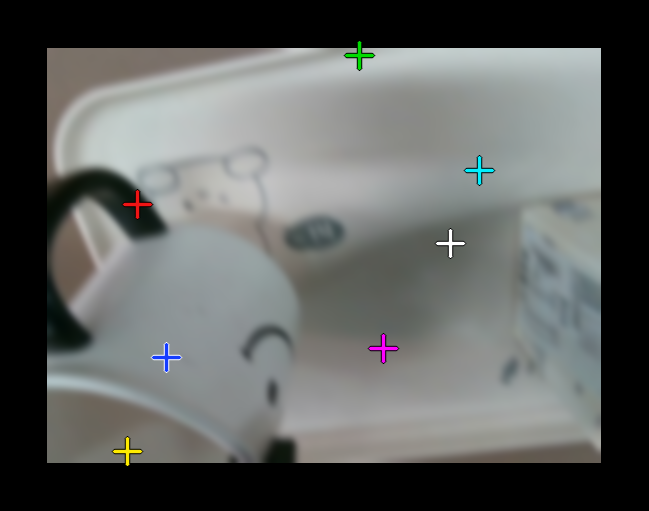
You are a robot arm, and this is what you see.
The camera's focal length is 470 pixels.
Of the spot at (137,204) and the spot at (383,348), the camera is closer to the spot at (137,204).
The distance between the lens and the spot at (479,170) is 210 mm.
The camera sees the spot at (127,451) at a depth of 175 mm.
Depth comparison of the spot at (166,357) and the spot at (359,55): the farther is the spot at (359,55).
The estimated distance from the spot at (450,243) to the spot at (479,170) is 35 mm.
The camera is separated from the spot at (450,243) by 224 mm.
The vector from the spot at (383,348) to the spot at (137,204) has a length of 150 mm.
